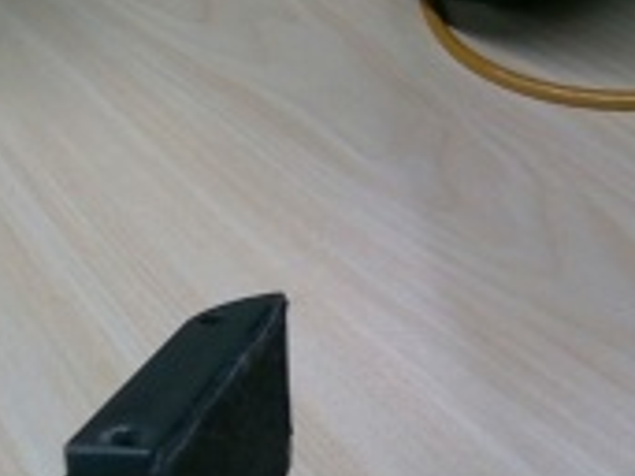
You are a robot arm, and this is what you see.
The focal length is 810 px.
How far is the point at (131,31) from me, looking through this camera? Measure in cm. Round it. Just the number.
33
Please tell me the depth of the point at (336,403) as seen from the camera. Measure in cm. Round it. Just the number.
20
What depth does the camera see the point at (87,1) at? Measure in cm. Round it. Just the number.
36
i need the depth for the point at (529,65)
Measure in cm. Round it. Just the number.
26
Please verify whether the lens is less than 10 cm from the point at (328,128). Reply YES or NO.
NO
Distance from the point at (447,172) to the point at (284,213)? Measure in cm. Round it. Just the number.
5
